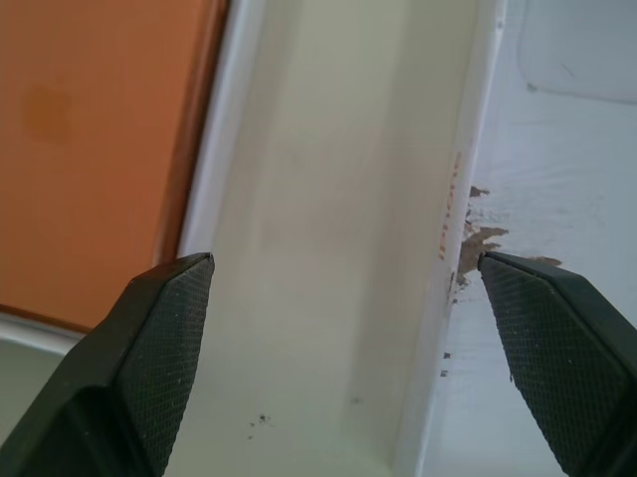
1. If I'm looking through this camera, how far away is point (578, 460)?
6.6cm
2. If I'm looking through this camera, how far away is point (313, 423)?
12.6cm
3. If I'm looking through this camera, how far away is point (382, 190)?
12.7cm
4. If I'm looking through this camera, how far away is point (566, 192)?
12.2cm
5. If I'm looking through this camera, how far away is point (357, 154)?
12.8cm
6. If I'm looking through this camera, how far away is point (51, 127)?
10.2cm
